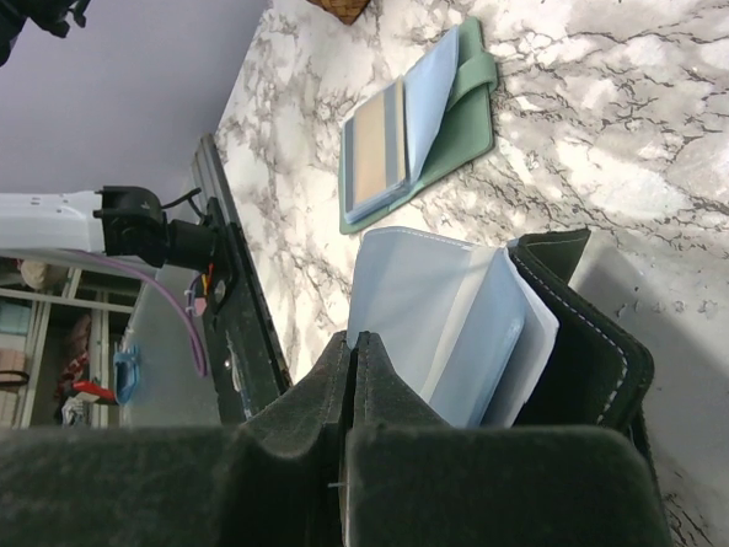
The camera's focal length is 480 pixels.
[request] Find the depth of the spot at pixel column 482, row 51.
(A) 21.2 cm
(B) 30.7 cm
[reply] B
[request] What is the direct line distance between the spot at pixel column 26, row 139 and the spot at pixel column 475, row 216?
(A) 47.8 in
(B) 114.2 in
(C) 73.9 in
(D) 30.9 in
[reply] D
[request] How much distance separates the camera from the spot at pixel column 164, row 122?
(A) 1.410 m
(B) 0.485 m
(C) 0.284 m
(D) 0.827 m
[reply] D
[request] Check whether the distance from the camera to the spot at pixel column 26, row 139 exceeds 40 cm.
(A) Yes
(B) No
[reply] A
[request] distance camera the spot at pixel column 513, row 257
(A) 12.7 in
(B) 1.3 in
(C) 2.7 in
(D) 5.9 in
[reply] D
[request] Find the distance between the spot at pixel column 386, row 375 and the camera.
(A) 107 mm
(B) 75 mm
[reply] A
